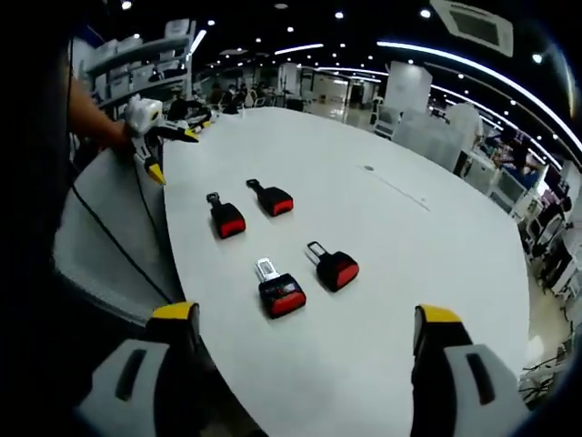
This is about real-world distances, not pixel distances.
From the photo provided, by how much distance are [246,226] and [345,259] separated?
0.607ft

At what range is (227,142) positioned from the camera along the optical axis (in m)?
0.721

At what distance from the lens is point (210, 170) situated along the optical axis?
510 millimetres

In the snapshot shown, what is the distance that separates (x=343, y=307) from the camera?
23.9 cm

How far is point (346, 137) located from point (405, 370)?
99.0 cm

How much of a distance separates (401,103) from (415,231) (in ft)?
17.000

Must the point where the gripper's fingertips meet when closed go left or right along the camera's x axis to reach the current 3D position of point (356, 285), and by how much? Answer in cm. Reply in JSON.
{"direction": "right", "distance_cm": 8.3}

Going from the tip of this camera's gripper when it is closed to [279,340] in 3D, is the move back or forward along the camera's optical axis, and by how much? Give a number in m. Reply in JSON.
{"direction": "forward", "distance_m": 0.073}

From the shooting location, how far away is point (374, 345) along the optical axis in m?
0.196

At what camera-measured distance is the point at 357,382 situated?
0.517ft

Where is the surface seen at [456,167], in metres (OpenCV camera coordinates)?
(0.946, -0.330, 0.825)

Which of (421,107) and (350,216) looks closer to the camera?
(350,216)

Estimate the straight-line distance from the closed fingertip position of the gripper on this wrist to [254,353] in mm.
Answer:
119

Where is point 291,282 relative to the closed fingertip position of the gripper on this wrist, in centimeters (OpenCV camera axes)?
(-1.2, 1.4, 11.1)

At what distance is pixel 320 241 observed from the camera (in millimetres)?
332

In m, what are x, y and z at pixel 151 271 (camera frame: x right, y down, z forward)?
(-0.225, 0.075, 0.227)

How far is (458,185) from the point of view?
26.48 inches

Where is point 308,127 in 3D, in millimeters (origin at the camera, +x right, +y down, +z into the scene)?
(64, -545, 1008)

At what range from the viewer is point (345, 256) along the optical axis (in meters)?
0.275

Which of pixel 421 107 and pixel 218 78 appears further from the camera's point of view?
pixel 218 78

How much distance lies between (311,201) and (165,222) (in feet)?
1.078

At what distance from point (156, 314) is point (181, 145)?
876mm

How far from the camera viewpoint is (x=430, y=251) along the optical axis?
32.9cm

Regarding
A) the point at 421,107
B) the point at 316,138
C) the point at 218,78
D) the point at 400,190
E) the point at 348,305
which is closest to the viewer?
the point at 348,305

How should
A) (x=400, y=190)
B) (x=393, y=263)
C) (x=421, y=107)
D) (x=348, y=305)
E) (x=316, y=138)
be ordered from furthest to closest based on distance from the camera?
(x=421, y=107), (x=316, y=138), (x=400, y=190), (x=393, y=263), (x=348, y=305)

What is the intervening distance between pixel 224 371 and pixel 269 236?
229 mm

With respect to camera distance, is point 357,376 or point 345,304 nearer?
point 357,376
